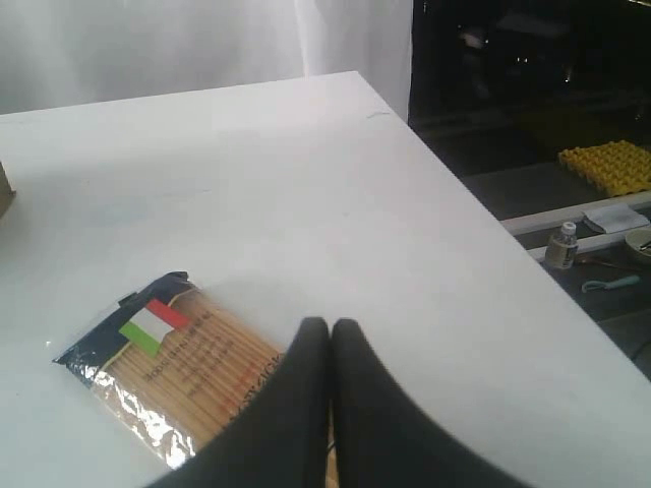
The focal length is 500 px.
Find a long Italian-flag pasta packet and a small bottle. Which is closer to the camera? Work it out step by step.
Long Italian-flag pasta packet: pixel (173, 363), depth ≈ 29.9 cm
Small bottle: pixel (561, 249), depth ≈ 102.1 cm
Depths: 29.9 < 102.1
Answer: long Italian-flag pasta packet
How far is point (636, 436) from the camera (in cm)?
28.8
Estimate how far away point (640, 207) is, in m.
1.230
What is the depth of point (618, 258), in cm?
109.1
